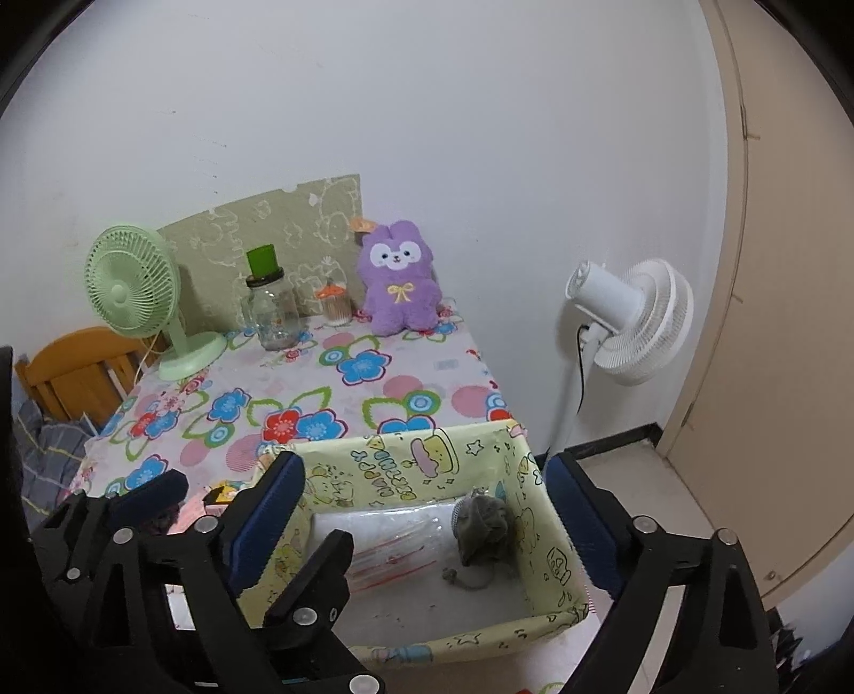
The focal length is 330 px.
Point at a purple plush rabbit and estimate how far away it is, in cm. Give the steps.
Pixel: (395, 261)
Edge pixels: (365, 283), (431, 272)
Apparent span = sqrt((431 - 365)^2 + (283 - 272)^2) = 67 px
Actual span ≈ 11.8 cm
Depth = focal length * actual span / apparent span = 330 * 11.8 / 67 = 58.1 cm
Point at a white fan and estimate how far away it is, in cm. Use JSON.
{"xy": [641, 312], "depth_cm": 54.5}
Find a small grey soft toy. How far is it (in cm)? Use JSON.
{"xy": [481, 521], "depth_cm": 20.1}
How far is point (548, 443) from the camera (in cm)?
103.1
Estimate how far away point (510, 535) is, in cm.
21.5
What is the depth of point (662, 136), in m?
0.52
